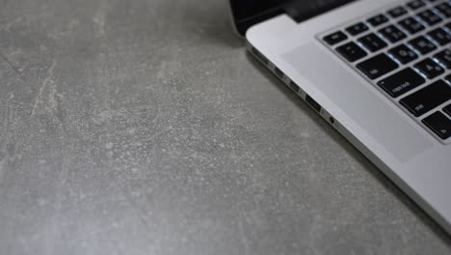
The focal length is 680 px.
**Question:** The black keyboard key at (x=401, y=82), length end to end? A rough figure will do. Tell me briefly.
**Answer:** The span of the black keyboard key at (x=401, y=82) along its longest direction is 1 inch.

